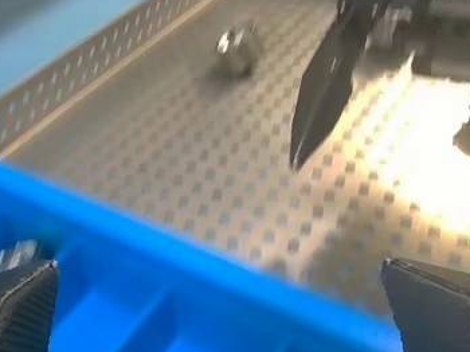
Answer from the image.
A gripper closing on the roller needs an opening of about 3 centimetres.
